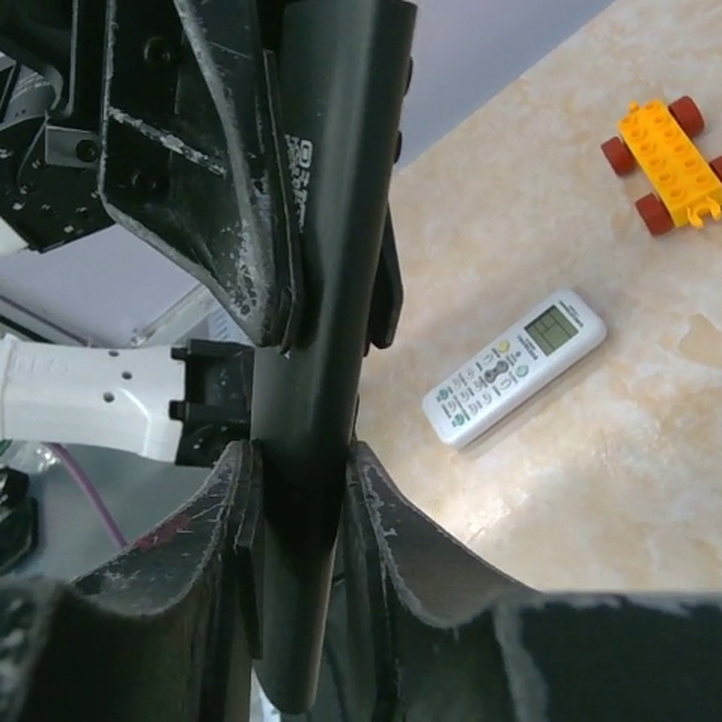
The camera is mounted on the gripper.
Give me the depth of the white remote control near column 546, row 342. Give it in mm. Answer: From the lens, the white remote control near column 546, row 342 is about 430 millimetres away.
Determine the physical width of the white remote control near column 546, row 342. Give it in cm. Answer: To grasp the white remote control near column 546, row 342, the gripper must open about 4.6 centimetres.
